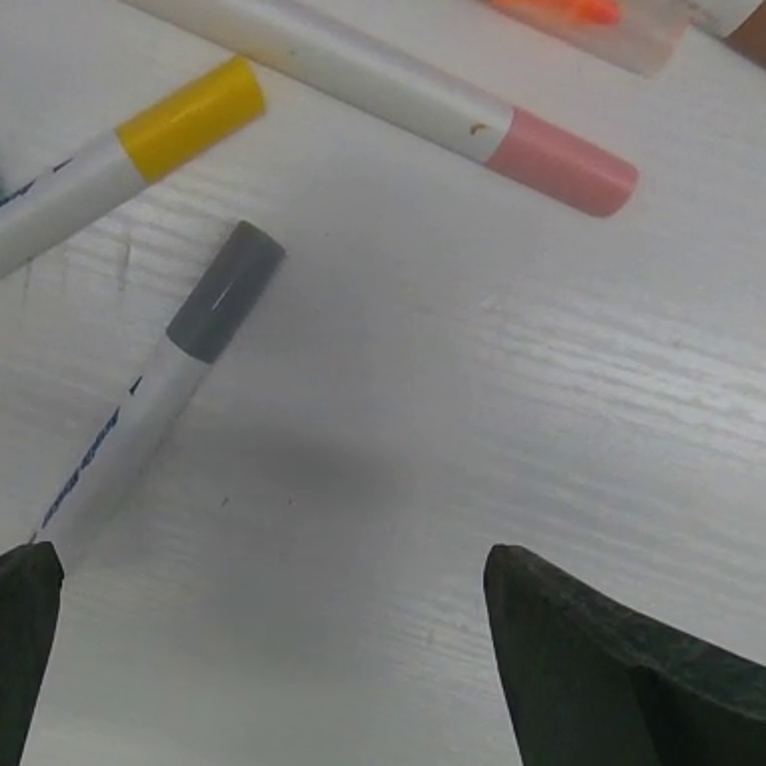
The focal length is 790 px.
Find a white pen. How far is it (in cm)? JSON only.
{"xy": [219, 305], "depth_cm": 17.4}
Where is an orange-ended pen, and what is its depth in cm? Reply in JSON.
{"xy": [620, 21], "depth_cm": 16.0}
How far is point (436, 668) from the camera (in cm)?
19.9
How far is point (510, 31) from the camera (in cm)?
16.3
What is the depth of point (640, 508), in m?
0.189
